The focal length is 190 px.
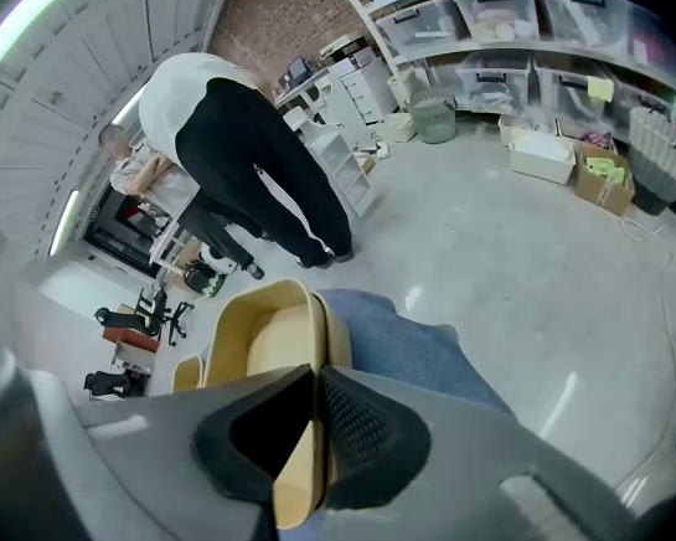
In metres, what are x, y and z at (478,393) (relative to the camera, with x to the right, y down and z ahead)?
(0.099, 0.083, 0.102)

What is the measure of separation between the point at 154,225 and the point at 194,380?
2.855 m

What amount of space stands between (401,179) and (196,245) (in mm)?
1949

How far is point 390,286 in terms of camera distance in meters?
0.879

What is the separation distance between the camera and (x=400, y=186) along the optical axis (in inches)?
44.68

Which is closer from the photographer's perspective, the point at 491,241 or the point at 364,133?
the point at 491,241

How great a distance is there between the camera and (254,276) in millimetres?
1441

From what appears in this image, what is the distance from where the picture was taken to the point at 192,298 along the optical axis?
2087mm

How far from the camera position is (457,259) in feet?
2.522

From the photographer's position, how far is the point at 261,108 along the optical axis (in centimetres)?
42.5

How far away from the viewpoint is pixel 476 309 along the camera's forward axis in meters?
0.641

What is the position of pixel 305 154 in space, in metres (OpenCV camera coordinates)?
(-0.105, -0.404, 0.592)

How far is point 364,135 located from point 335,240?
144.9 centimetres

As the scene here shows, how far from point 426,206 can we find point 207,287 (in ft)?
6.538

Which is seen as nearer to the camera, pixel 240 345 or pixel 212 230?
pixel 240 345

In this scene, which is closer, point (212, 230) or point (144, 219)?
point (212, 230)

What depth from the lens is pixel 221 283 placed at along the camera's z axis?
1750mm

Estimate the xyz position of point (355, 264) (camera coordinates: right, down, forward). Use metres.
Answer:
(0.096, -0.031, 1.035)

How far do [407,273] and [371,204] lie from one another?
1.821 feet

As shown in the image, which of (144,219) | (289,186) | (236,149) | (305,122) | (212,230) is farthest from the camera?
(144,219)

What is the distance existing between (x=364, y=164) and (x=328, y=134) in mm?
545

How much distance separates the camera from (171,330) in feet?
6.077

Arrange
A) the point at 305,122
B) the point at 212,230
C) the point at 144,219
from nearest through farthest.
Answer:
the point at 305,122 → the point at 212,230 → the point at 144,219
